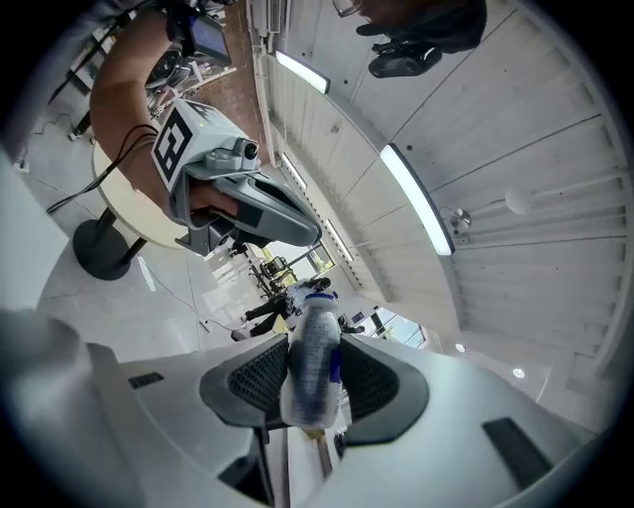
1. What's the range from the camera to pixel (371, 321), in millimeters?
about 5900 mm
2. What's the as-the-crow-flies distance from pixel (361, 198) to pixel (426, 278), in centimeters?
about 184.9 cm
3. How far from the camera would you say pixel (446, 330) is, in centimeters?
about 211.6 cm
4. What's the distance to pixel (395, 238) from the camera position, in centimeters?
about 242.2 cm
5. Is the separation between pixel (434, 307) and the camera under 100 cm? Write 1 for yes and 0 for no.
0
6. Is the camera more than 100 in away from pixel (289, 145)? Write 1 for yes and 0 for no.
1
